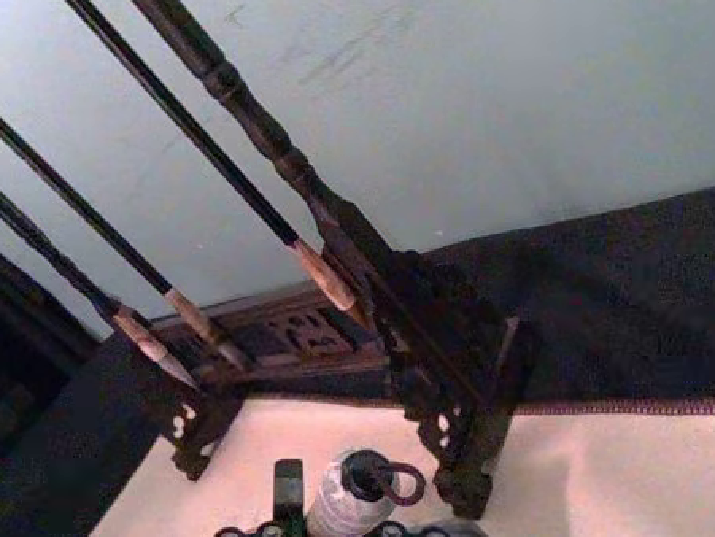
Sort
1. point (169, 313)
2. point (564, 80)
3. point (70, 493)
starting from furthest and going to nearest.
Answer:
point (169, 313) → point (70, 493) → point (564, 80)

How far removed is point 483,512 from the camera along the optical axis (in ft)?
0.904

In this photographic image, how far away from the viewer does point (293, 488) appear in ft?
0.494

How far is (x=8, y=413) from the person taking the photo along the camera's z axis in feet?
1.409

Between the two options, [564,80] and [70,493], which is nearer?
[564,80]

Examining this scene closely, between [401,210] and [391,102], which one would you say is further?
[401,210]

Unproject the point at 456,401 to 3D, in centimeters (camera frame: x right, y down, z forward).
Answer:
(4.4, 6.0, 28.5)

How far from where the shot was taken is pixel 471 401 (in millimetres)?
287

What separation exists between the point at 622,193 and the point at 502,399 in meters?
0.150

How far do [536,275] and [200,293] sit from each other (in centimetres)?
47.0

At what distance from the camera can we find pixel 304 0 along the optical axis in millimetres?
371

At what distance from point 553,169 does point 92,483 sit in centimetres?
49.7

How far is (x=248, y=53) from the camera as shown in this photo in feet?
1.383

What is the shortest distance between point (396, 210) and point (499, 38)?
0.162 metres

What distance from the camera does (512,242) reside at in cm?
41.4

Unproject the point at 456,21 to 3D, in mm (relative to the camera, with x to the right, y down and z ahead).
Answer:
(52, -131, 339)

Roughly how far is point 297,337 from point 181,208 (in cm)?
32.7

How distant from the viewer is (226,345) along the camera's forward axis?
1.185 feet

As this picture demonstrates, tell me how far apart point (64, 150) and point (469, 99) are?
46.5cm

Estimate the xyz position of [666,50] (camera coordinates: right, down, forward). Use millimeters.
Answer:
(142, -101, 304)

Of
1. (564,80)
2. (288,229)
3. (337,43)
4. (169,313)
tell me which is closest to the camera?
(288,229)

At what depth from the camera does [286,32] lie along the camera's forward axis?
395mm
